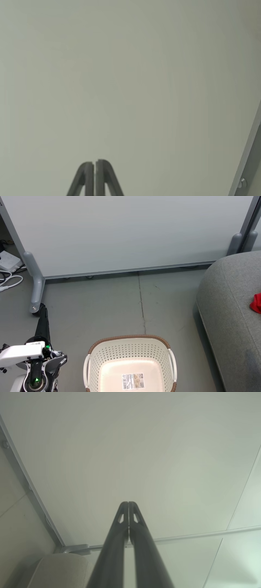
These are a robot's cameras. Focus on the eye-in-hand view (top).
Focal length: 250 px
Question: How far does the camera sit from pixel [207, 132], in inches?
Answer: 30.4 inches

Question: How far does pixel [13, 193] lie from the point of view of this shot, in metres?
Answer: 0.749 metres

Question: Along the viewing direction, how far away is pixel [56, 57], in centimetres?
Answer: 65.1 centimetres

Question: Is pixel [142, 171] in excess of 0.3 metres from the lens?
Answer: yep

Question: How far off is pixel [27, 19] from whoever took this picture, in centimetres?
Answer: 61.7 centimetres

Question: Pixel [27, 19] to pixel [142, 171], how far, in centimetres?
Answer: 53.4 centimetres

